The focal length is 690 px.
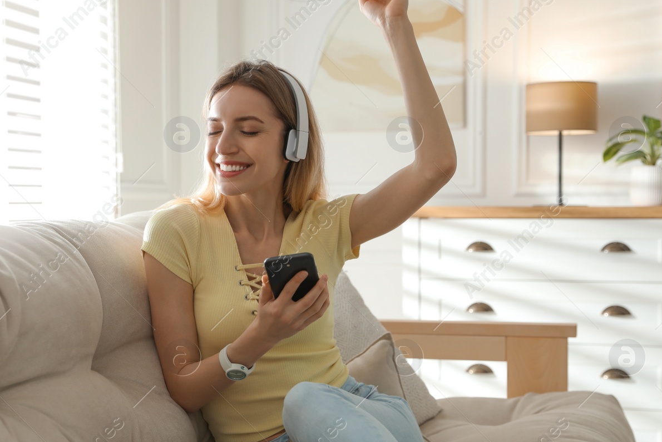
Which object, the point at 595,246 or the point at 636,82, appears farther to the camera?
the point at 636,82

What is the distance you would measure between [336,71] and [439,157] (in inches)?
84.5

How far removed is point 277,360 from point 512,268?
5.43 feet

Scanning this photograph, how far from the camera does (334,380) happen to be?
1214mm

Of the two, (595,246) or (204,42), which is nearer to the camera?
(595,246)

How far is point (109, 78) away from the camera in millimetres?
2549

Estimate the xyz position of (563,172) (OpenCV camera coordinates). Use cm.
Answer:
(101, -21, 310)

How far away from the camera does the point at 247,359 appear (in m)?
1.06

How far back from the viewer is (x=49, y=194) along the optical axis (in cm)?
222

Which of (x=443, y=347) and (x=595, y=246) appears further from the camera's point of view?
(x=595, y=246)

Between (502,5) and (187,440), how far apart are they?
2.66 meters

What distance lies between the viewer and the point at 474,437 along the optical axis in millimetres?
1481

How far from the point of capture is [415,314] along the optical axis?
2.67m

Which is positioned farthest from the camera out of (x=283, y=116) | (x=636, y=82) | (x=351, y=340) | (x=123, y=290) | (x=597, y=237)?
(x=636, y=82)

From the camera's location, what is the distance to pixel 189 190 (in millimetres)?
3302

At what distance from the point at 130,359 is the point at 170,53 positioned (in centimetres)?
220

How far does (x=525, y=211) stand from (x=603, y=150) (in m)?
0.69

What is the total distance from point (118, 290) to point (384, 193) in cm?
52

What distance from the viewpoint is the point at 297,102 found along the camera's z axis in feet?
4.31

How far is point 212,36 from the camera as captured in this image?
3123 millimetres

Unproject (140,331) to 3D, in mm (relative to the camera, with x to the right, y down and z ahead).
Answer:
(-313, 182, 1120)

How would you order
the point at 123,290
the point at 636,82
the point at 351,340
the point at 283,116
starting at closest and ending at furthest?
the point at 123,290
the point at 283,116
the point at 351,340
the point at 636,82

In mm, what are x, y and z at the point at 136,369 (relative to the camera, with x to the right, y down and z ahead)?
(-307, 235, 1074)
